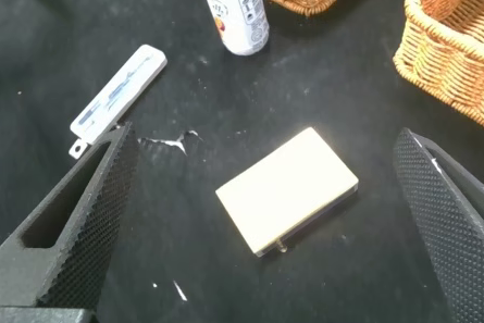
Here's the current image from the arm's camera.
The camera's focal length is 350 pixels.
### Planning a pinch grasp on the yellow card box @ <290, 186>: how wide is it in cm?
about 6.2 centimeters

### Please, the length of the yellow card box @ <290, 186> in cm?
about 9.6 centimeters

